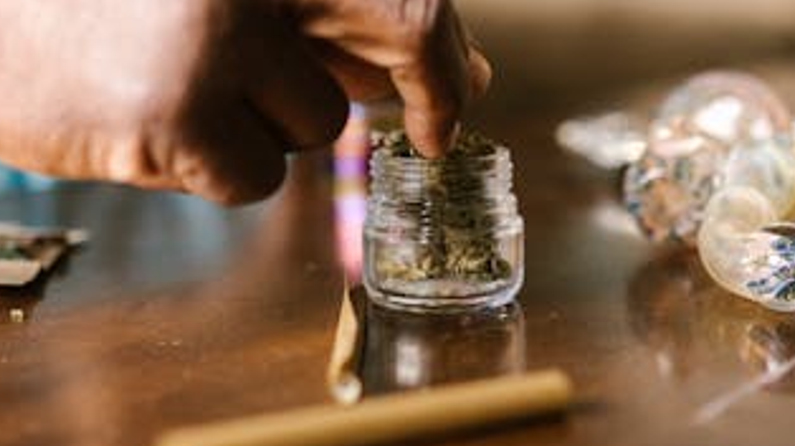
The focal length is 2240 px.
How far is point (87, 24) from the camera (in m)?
0.650
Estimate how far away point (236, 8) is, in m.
0.644
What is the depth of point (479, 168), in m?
0.729
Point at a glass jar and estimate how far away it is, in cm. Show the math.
Position in the image: (441, 231)
Opposite edges: (429, 160), (456, 307)
Span in pixels = √((456 − 429)² + (307 − 160)²) = 149 px
Physical span ≈ 4.8 cm
Distance from the camera = focal length × physical span / span in pixels = 2240 × 4.8 / 149 = 72.2 cm
